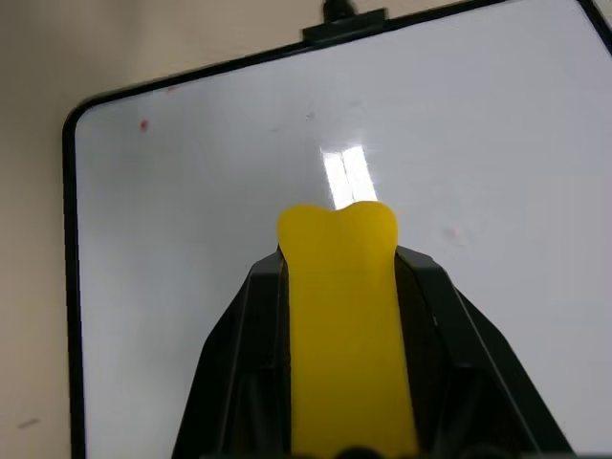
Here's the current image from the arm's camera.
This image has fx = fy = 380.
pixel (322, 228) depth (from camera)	0.093 m
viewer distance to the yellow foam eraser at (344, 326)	0.080 m
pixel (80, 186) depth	0.138 m
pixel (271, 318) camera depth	0.069 m
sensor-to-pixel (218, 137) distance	0.138 m
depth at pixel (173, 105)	0.143 m
